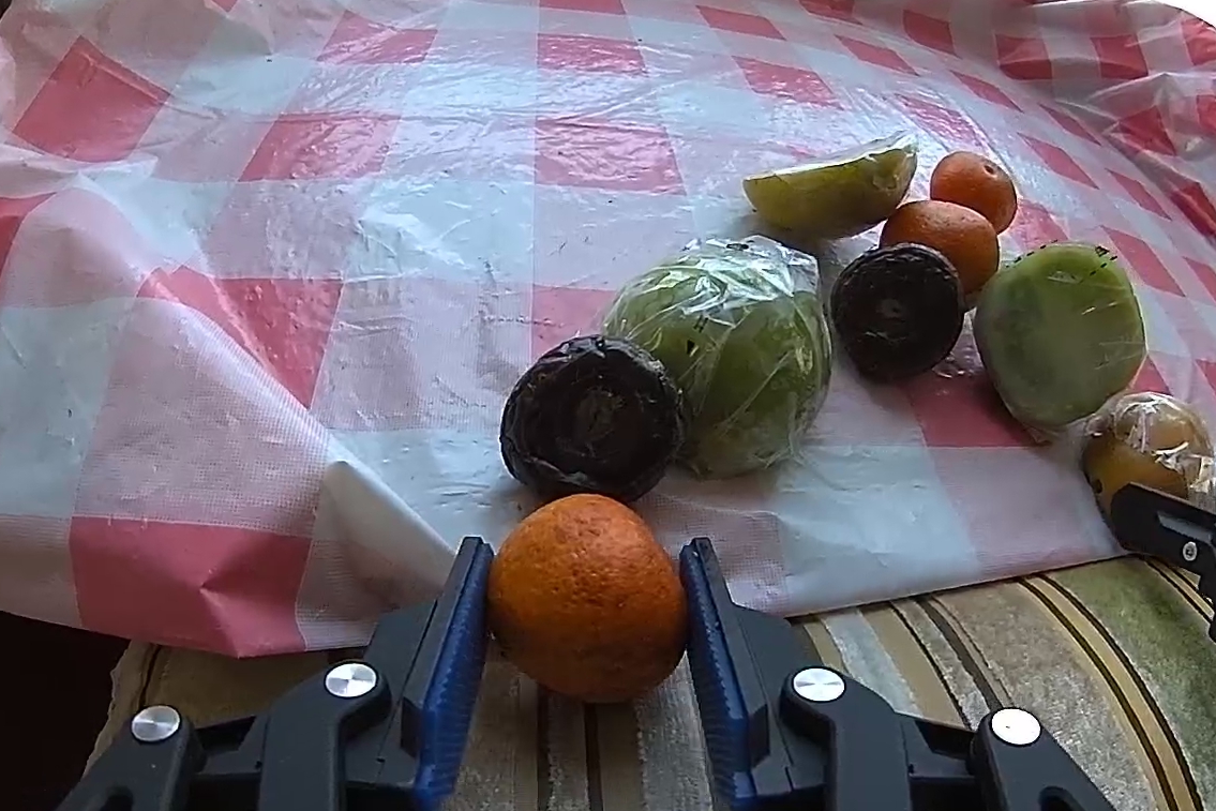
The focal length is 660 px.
For the orange at (588, 611), the width is 3 cm.
Given the dark round fruit at (595, 412) and the orange at (588, 611), the farther one from the lens is the dark round fruit.
Of the two, the plastic-wrapped green fruit at (732, 316) and the red-and-white checked plastic cloth, the one nearest the camera is the plastic-wrapped green fruit.
